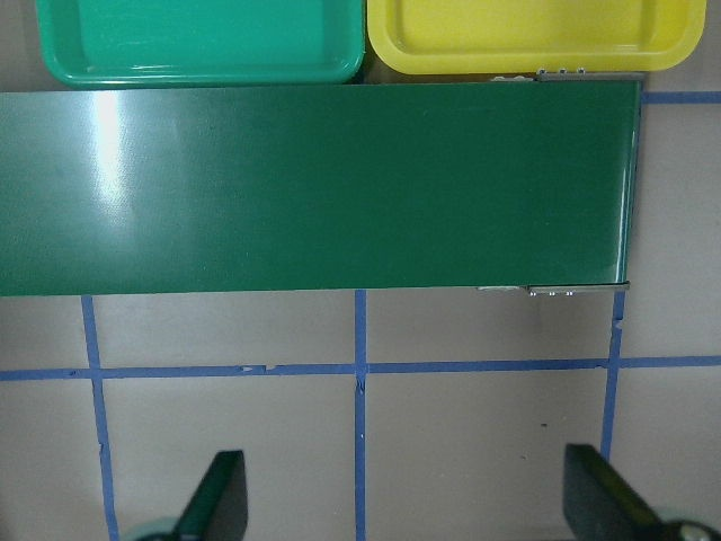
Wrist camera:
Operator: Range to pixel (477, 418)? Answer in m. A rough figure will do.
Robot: 0.50 meters
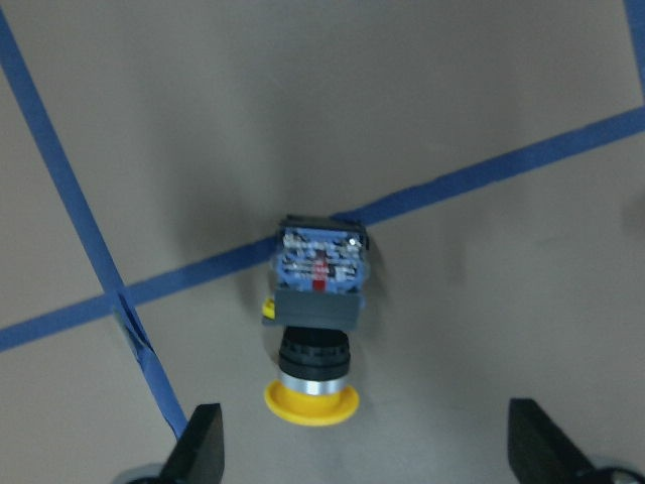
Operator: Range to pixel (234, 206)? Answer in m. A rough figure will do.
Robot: 0.20 meters
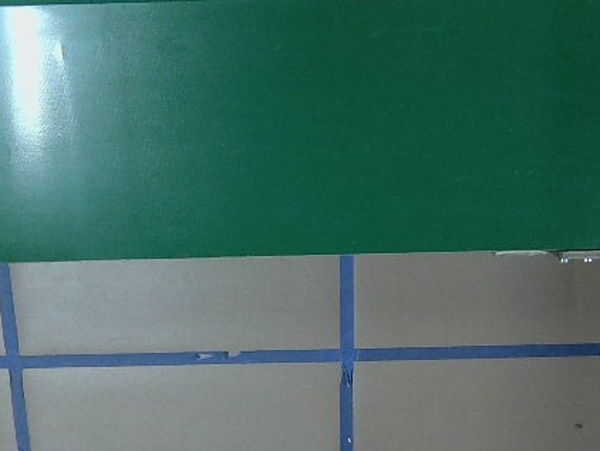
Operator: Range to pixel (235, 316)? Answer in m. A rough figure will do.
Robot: 0.49 meters
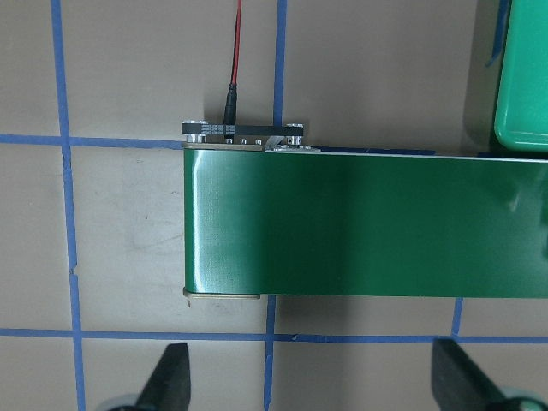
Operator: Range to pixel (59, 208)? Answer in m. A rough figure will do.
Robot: 0.47 meters
